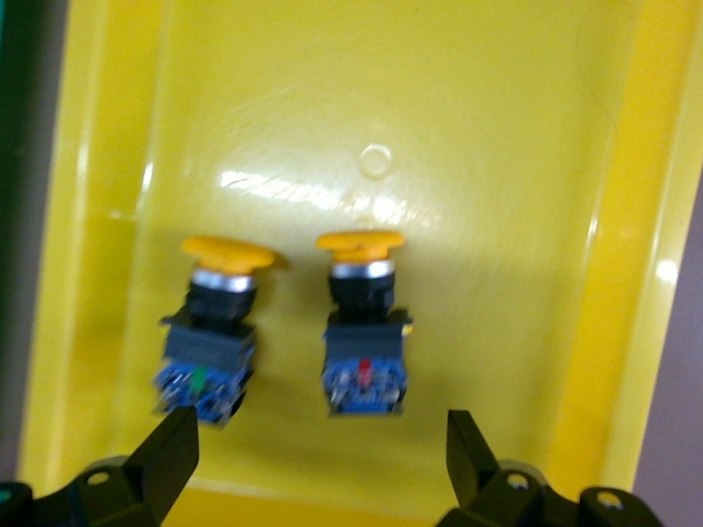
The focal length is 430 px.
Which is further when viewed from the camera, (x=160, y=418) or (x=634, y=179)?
(x=160, y=418)

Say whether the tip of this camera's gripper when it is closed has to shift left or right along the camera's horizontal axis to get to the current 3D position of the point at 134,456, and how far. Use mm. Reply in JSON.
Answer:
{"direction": "left", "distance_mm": 50}

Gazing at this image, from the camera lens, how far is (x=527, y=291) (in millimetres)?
205

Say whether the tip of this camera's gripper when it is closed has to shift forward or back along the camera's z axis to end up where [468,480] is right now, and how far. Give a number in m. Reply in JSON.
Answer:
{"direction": "back", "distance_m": 0.045}

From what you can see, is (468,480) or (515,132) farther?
(515,132)

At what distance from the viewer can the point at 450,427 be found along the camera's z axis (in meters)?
0.14

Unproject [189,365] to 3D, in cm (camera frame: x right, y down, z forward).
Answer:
(-7.0, 4.2, 18.0)

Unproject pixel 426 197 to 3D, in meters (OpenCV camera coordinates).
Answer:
(0.034, -0.032, 0.202)

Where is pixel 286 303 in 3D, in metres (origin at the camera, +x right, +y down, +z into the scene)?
(-0.033, 0.019, 0.205)

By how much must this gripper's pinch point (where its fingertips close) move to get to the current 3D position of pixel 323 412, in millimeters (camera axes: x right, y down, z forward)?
(-4, 13, 46)

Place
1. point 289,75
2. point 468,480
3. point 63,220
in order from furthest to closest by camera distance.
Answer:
1. point 289,75
2. point 63,220
3. point 468,480

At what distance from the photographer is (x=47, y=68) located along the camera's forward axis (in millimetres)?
199

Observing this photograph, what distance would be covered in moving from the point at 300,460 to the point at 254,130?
16.3 centimetres

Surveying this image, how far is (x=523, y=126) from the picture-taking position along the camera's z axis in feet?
0.65

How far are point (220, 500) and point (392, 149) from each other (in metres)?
0.19

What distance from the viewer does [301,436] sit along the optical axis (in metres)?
0.21

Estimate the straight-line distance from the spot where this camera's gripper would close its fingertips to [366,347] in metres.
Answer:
0.03

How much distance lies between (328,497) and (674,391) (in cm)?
18.1

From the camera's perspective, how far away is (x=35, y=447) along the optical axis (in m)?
0.18

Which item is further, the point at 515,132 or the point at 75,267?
the point at 515,132

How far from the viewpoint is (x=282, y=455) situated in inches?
8.33

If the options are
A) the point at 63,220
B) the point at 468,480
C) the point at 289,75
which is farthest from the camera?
the point at 289,75

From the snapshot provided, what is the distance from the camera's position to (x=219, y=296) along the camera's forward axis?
0.585ft

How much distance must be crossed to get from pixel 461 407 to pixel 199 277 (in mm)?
139

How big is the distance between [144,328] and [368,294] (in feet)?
0.37

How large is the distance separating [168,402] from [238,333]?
4.2 cm

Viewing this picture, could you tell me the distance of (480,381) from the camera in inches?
8.22
